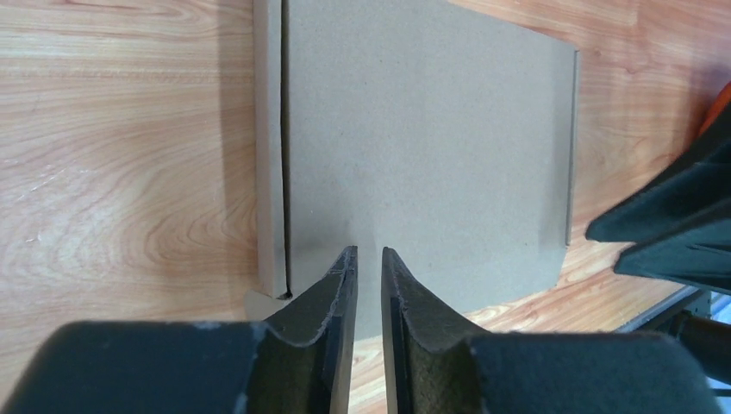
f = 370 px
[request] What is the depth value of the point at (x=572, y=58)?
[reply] It's 9.5 in away.
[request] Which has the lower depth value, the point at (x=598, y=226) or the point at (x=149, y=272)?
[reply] the point at (x=149, y=272)
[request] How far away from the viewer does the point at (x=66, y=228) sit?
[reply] Estimated at 5.3 in.
